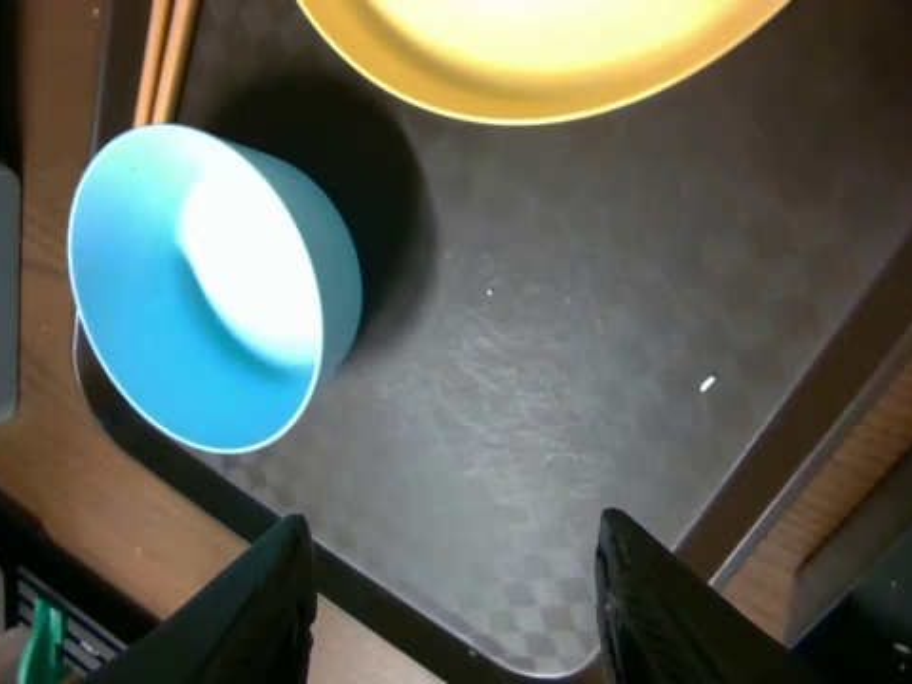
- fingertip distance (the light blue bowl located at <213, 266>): 8.4 inches
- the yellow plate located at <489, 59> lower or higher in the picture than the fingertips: higher
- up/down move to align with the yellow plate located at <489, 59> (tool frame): up: 2.8 inches
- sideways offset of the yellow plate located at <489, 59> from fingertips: right: 0.5 inches
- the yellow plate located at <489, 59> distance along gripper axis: 5.7 inches
